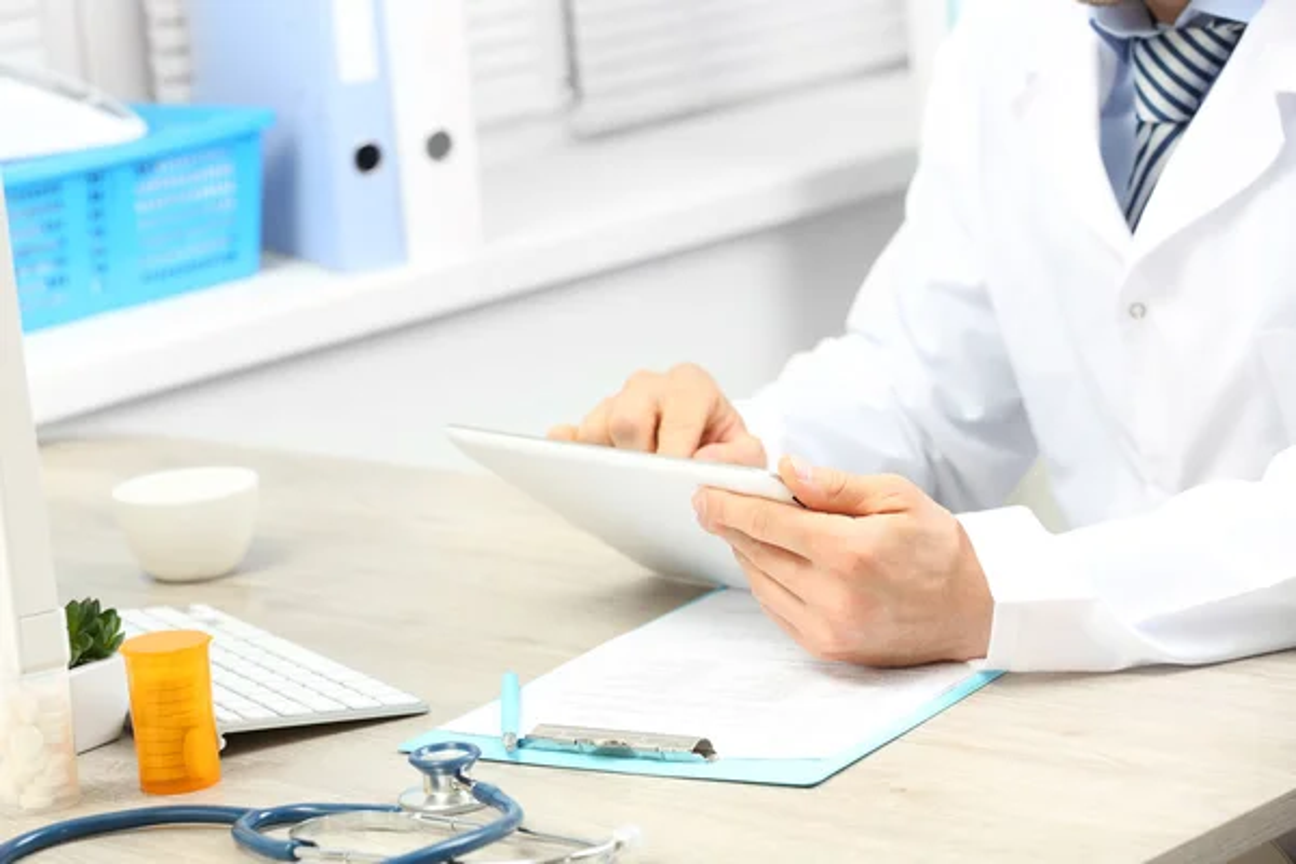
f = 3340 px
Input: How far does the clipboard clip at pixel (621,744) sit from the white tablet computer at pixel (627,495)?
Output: 0.23 meters
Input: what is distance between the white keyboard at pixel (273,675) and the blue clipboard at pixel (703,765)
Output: 0.27 meters
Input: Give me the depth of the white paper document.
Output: 1.74 meters
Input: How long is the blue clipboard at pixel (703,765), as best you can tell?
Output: 0.29 meters
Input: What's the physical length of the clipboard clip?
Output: 0.10 meters
